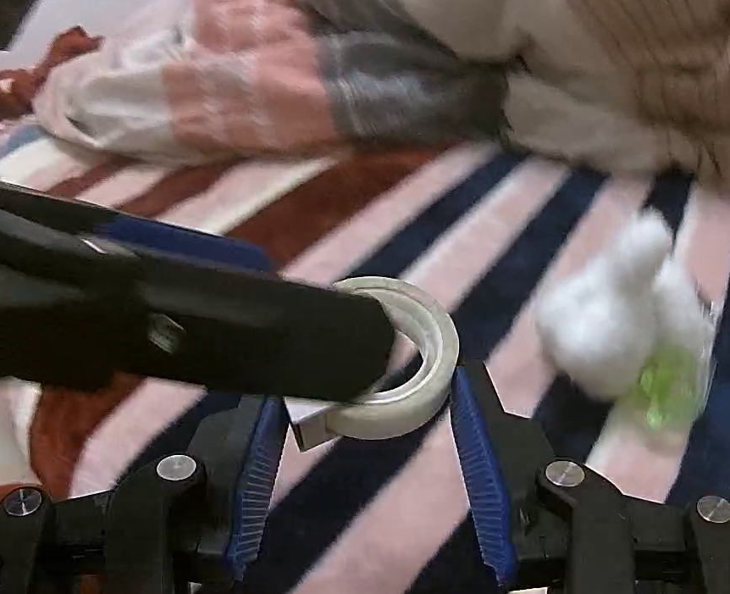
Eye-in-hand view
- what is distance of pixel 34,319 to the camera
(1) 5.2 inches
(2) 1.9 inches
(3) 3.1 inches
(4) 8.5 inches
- 2
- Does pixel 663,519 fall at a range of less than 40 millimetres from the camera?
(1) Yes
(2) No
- 2
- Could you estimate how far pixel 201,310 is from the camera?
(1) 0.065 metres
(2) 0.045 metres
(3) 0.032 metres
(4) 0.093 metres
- 1
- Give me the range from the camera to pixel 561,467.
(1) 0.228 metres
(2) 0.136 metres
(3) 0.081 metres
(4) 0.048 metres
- 3
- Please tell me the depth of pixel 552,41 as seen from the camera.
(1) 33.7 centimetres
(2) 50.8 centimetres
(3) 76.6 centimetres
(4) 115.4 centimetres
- 1
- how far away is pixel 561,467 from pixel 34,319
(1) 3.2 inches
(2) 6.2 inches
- 1
